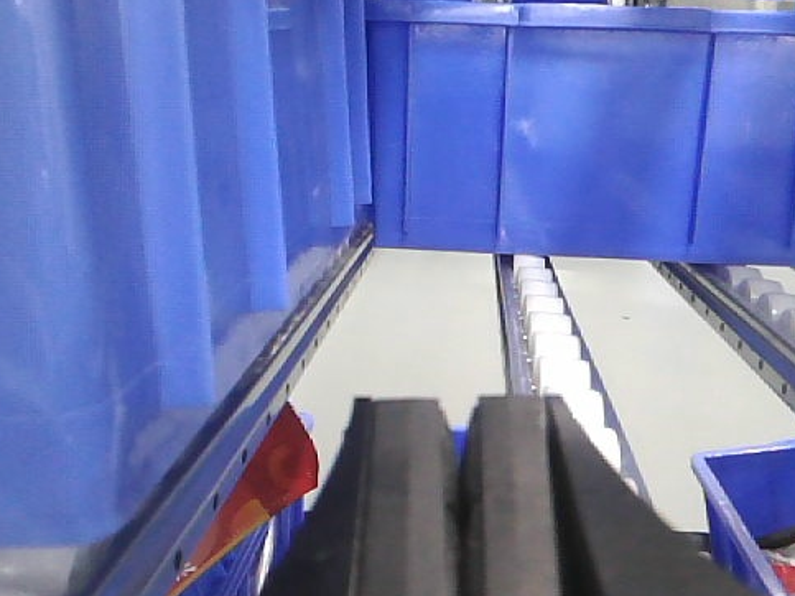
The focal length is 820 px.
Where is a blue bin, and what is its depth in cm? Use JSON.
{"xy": [702, 162], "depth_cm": 56.1}
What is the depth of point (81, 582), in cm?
23.6
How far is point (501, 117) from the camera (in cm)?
57.9
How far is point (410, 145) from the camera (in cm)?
56.3
